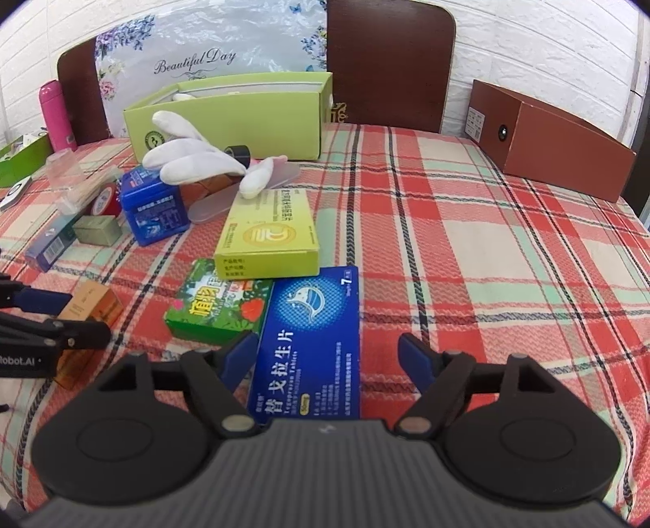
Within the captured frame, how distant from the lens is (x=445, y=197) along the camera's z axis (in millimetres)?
315

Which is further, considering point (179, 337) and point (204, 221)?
point (204, 221)

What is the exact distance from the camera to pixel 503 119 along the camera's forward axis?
0.337 meters

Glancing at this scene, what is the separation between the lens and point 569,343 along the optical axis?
17.3 centimetres

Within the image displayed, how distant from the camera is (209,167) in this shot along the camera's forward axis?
0.237 metres

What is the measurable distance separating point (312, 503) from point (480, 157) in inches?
18.46

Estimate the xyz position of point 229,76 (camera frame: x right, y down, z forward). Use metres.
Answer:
(-0.161, -0.312, 0.413)

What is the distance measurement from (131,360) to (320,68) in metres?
0.503

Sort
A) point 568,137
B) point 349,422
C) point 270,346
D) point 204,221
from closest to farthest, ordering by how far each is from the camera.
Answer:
point 349,422
point 270,346
point 204,221
point 568,137

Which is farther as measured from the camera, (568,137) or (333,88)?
(333,88)

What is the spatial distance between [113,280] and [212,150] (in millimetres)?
146

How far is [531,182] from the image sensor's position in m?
0.355

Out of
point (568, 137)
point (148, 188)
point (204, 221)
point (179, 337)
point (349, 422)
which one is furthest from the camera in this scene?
point (568, 137)

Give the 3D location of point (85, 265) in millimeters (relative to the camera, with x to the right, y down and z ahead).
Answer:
(-228, 2, 218)

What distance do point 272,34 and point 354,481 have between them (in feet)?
1.802

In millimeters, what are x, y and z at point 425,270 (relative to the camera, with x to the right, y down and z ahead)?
(79, 5, 232)

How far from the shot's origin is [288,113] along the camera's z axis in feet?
1.031

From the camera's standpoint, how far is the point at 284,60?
419 mm

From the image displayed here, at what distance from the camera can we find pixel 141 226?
22.8cm

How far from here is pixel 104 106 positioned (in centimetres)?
45.5

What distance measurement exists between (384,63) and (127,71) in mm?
496

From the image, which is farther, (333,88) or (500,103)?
(333,88)

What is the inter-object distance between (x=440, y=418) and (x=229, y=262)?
156 millimetres
